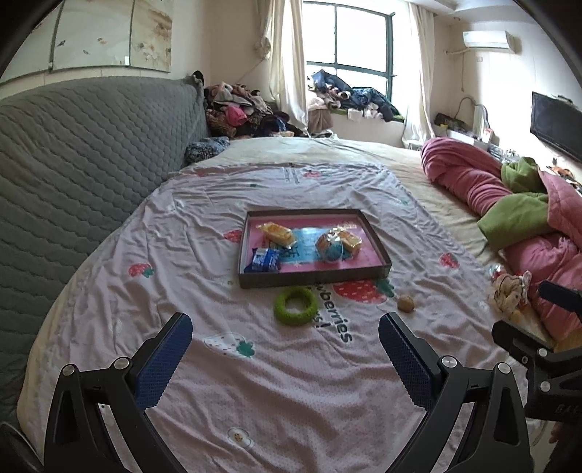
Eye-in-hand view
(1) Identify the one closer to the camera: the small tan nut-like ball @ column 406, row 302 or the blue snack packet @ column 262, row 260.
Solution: The small tan nut-like ball
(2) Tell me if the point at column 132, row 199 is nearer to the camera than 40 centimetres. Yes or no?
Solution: No
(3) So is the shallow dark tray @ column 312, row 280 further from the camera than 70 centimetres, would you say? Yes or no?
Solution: No
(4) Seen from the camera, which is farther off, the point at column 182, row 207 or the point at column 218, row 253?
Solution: The point at column 182, row 207
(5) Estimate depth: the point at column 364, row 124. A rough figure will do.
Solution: 246 centimetres
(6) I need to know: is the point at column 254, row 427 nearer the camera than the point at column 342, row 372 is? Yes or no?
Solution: Yes
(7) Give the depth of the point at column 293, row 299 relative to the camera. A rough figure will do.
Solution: 38 centimetres
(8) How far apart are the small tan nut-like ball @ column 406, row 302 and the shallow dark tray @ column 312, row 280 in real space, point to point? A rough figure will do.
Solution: 18 centimetres
